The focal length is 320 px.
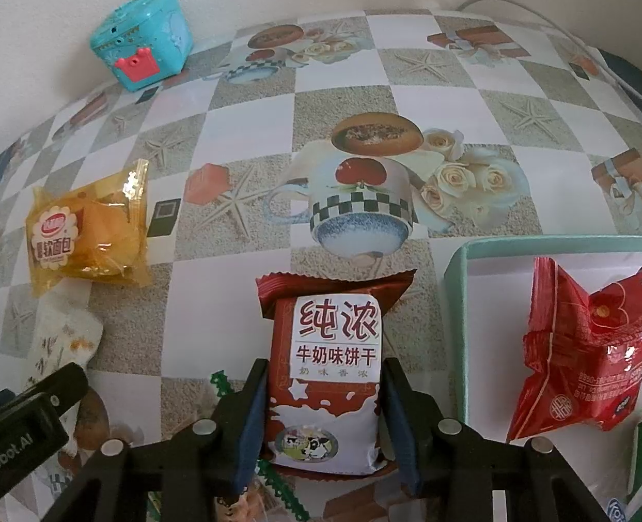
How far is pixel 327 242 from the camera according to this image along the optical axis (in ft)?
0.499

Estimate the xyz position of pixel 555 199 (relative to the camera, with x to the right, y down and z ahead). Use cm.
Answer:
(13.5, -3.8, 14.6)

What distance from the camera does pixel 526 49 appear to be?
0.213 metres

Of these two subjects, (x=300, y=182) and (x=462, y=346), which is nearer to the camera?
(x=462, y=346)

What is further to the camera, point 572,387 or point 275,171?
point 275,171

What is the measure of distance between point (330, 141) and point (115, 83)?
31.1cm

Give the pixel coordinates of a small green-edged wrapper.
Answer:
[240, 499]

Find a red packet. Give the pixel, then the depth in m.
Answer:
(581, 349), 0.078 m

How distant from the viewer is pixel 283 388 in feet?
0.333

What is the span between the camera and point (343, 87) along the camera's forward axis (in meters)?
0.202

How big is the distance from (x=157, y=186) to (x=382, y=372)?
17.7 centimetres

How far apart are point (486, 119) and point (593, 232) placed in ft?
0.328

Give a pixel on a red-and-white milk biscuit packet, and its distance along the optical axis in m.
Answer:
(328, 364), 0.104 m

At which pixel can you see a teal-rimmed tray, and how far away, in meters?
(459, 292), 0.105 meters

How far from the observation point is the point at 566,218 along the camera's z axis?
140mm

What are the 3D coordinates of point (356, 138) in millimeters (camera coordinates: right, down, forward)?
(21, -73, 178)

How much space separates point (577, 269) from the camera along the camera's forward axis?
0.403 feet

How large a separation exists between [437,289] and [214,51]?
12.03 inches

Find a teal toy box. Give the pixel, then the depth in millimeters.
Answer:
(142, 44), 205 millimeters

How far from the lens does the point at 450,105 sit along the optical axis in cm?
18.4

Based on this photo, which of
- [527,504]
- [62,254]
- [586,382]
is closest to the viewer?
[527,504]

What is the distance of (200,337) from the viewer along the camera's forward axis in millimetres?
141
